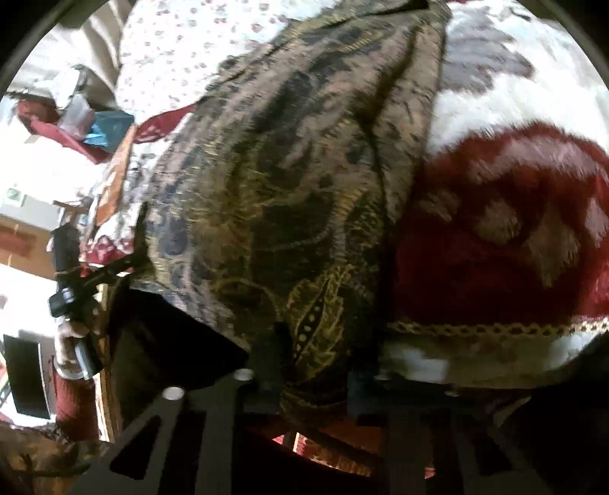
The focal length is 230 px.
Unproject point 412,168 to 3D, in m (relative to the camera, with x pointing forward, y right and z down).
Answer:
(0.087, 0.046, -0.043)

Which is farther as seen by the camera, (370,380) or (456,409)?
(370,380)

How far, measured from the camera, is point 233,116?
0.18 meters

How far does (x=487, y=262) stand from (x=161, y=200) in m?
0.33

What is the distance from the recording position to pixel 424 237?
91mm

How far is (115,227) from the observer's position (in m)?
0.46

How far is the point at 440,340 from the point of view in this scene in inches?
3.89

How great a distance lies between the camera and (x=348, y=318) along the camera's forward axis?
9.5cm

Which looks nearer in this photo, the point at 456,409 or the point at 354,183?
the point at 456,409

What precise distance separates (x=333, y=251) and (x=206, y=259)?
4.34 inches

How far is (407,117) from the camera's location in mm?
86

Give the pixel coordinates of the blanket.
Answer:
(514, 236)

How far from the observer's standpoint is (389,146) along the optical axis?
0.09m

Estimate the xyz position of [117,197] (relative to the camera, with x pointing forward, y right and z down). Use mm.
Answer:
(452, -501, -191)

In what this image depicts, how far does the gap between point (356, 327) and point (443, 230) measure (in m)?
0.06

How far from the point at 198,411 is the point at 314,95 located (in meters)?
0.17

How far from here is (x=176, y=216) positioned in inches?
8.09

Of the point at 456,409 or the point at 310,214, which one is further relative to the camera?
the point at 310,214
